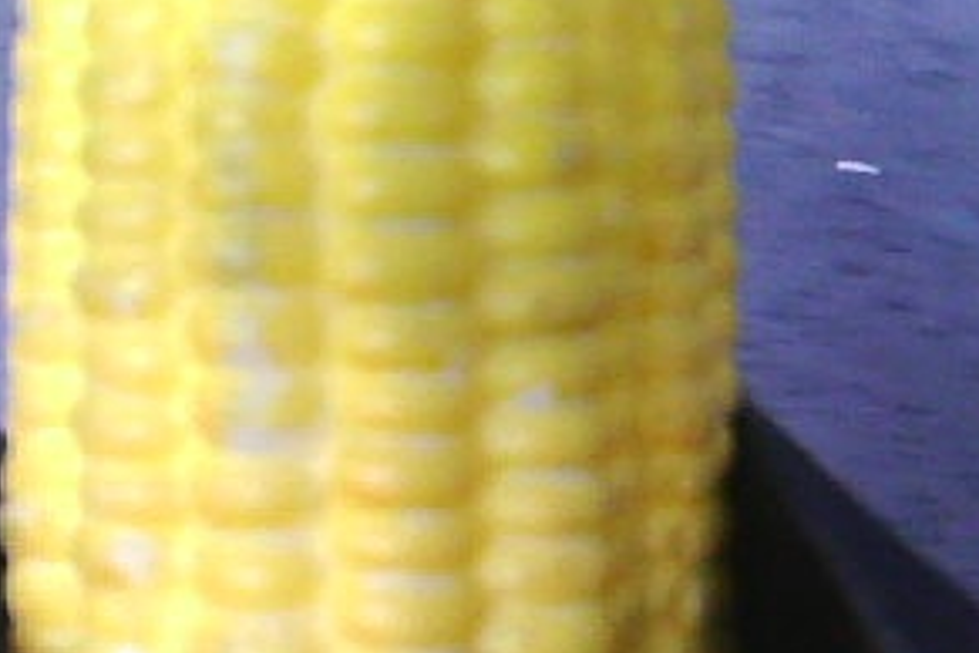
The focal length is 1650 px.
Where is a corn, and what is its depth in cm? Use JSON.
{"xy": [378, 169], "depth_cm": 8.3}
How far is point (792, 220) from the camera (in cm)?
28.5
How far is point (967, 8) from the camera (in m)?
0.291
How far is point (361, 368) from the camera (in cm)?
8.2
